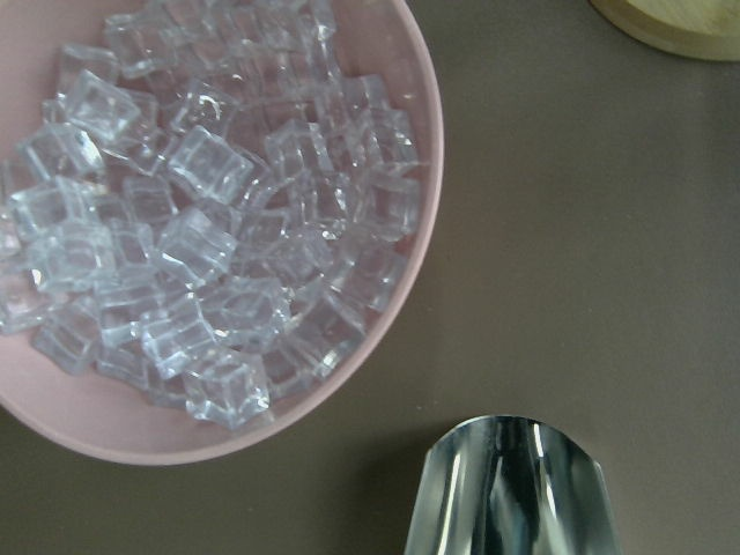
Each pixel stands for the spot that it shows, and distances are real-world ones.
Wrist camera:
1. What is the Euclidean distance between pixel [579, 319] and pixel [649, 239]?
~4.6 cm.
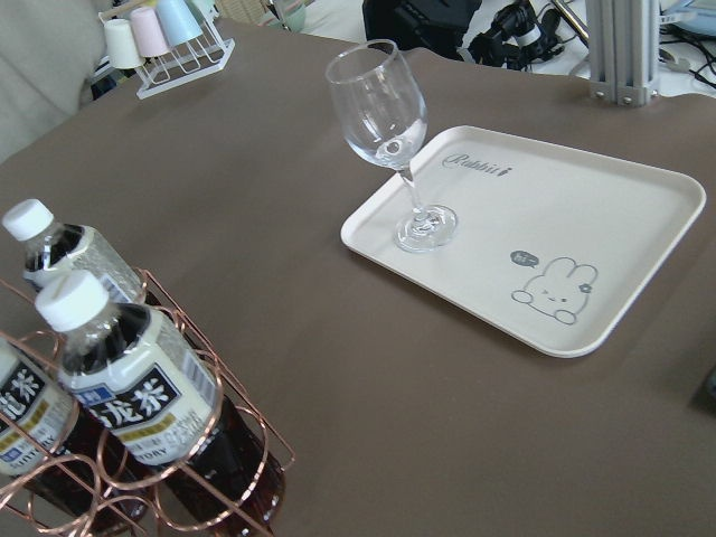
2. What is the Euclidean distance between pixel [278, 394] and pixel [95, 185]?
~69.1 cm.
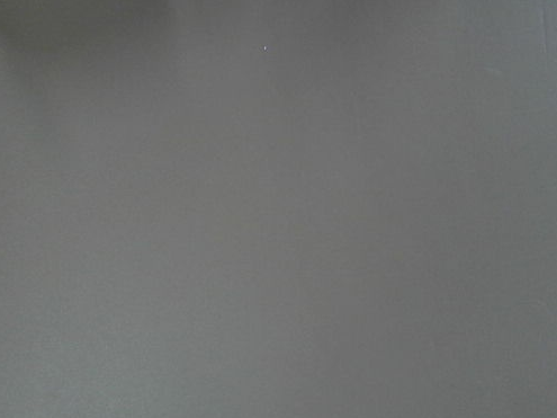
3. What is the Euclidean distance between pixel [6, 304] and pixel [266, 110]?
~22.6 cm.
